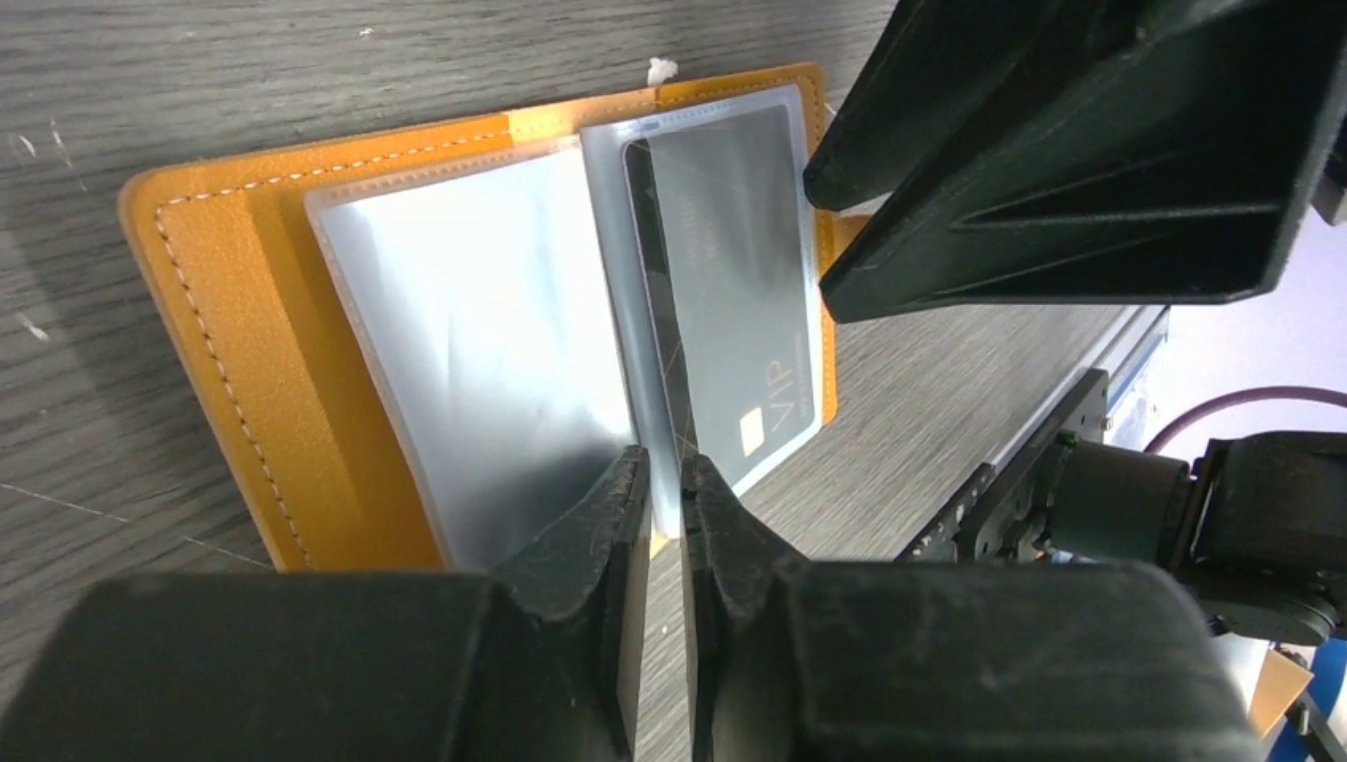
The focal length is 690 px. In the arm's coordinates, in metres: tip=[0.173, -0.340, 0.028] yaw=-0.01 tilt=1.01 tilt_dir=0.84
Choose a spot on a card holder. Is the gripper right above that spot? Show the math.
Card holder: pixel (221, 238)
Spot straight below the gripper: (618, 455)
Offset right in the image: about -0.076 m
Offset up in the image: about 0.047 m
Image right, in the arm's axes = (cos(yaw), sin(yaw)) = (cos(-0.01), sin(-0.01)) = (1.000, -0.010)
Image up, in the arm's axes = (-sin(yaw), cos(yaw)) = (0.010, 1.000)
Move = offset right * image right + offset up * image up = -0.076 * (1.000, -0.010) + 0.047 * (0.010, 1.000) = (-0.076, 0.048) m
Target = tip + move = (0.173, -0.340) + (-0.076, 0.048) = (0.097, -0.292) m
Distance to move = sqrt((-0.076)^2 + 0.048^2) = 0.090 m
Lined up (within 0.02 m)? 0.090 >= 0.02, so no
